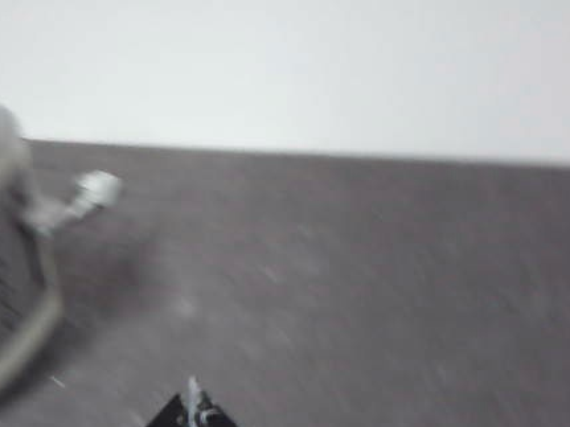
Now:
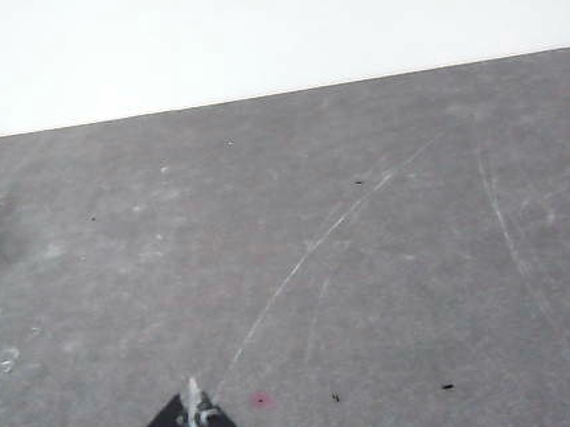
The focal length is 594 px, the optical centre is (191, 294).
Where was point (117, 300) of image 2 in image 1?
[239, 387]
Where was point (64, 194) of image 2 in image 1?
[204, 238]
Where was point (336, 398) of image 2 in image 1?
out of view
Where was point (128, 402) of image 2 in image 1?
out of view
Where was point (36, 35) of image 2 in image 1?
[206, 59]
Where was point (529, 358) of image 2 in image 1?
out of view
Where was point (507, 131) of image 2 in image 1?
out of view
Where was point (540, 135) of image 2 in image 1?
out of view
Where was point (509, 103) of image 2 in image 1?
out of view
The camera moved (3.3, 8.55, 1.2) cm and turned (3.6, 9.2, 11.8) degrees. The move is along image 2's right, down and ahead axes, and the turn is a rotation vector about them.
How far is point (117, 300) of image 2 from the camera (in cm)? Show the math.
Match in image 1: (239, 387)
Lens distortion: small
With the camera's turn undone = (239, 387) rotated by (-3.6, -9.2, -11.8) degrees = (166, 423)
Shift in y = 423 - 300 = 123 px
Pixels from centre = 423 - 294 = 129 px
Depth = (focal length × move down - pixels from centre × move ahead) / shift = (594 × 8.55 - 129 × 1.2) / 123 = (5078.7 - 154.8) / 123 = 4923.9 / 123 = 40.0 cm
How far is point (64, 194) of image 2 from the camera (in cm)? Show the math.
Match in image 1: (204, 238)
Lens distortion: small
With the camera's turn undone = (204, 238) rotated by (-3.6, -9.2, -11.8) degrees = (101, 283)
Shift in y = 283 - 194 = 89 px
Pixels from centre = 283 - 294 = -11 px
Depth = (focal length × move down - pixels from centre × move ahead) / shift = (594 × 8.55 - (-11) × 1.2) / 89 = (5078.7 - (-13.2)) / 89 = 5091.9 / 89 = 57.2 cm
